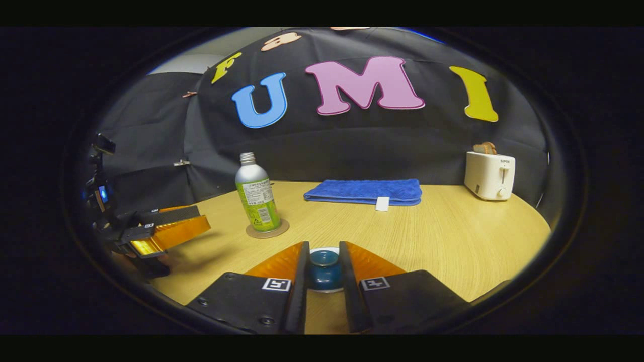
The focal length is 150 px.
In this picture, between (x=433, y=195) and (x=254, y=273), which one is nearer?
(x=254, y=273)

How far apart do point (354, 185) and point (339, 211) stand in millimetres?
161

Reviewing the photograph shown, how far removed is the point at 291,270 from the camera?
8.7 cm

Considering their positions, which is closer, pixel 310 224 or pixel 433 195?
pixel 310 224

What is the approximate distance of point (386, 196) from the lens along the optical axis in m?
0.360

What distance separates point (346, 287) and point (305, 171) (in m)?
0.549

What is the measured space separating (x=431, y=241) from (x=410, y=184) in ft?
0.865

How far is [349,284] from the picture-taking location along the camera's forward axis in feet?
0.230

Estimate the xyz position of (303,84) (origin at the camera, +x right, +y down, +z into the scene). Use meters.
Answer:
(-0.063, -0.406, 0.364)

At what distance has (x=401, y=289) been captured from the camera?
51mm

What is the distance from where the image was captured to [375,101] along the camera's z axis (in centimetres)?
33.6

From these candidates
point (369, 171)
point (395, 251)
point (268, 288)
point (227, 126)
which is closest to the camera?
point (268, 288)

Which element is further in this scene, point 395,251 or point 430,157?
point 430,157

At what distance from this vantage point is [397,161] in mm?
423

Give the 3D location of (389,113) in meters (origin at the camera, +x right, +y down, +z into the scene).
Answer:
(0.193, -0.258, 0.344)

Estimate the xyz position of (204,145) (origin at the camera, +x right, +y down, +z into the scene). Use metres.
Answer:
(-0.630, -0.292, 0.571)

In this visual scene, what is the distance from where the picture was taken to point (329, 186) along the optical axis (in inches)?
19.25

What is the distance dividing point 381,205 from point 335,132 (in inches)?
11.48

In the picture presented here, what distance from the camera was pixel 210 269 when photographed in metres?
0.158

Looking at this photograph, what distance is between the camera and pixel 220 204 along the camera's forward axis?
1.564 feet

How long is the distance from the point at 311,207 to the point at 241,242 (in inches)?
7.80

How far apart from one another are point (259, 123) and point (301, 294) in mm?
640

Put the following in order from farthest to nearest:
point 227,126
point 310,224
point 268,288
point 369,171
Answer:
point 227,126 → point 369,171 → point 310,224 → point 268,288
